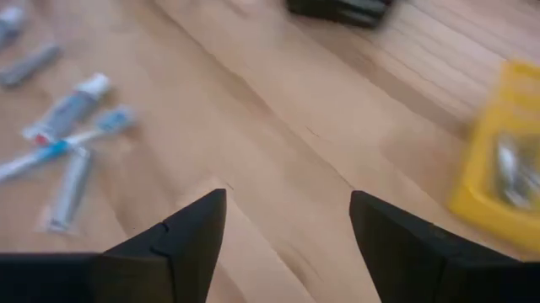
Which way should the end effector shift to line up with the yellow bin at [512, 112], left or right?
To reach the yellow bin at [512, 112], the hand has to go right.
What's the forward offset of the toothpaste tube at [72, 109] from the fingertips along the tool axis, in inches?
The fingertips would draw level with the toothpaste tube at [72, 109] after a forward move of 7.8 inches.
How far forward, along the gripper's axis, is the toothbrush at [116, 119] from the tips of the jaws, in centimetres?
In the gripper's forward direction, the gap from the tips to the toothbrush at [116, 119] measures 18.6 centimetres.
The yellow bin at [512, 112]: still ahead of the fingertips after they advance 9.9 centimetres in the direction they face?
yes
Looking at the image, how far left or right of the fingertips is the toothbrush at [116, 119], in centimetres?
The side-to-side move that centers the gripper on the toothbrush at [116, 119] is 16.9 centimetres left.
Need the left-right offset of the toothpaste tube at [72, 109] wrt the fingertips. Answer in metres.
I need to move sideways to line up with the toothpaste tube at [72, 109], and the move is 0.224 metres left.
